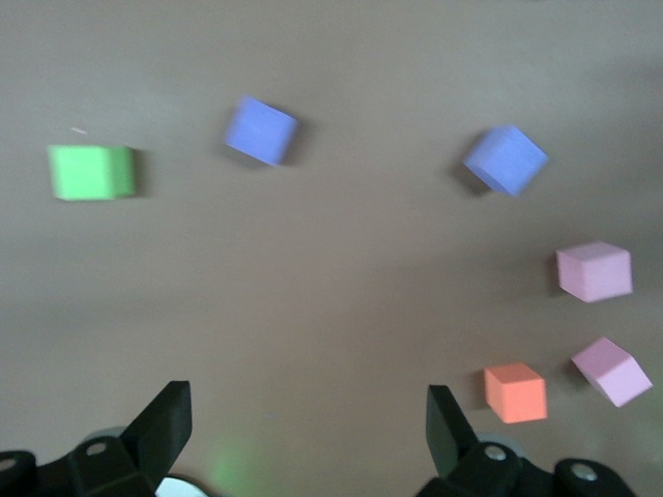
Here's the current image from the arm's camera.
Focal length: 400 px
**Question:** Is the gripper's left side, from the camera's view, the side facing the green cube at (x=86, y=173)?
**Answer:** yes

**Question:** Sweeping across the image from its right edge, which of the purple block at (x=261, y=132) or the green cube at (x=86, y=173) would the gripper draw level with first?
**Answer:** the purple block

